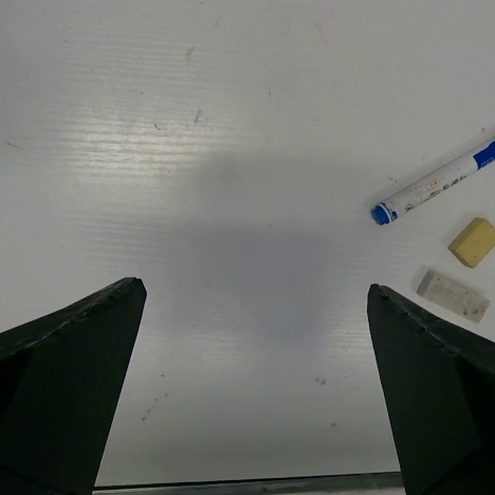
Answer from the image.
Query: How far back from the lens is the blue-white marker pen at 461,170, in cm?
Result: 29.1
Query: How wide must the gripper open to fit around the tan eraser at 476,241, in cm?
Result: 2.4
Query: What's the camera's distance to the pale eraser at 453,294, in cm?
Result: 31.0
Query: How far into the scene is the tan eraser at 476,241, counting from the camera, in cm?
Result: 30.5
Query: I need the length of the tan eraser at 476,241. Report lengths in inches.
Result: 1.4
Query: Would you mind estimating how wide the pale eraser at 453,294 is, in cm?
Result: 2.2
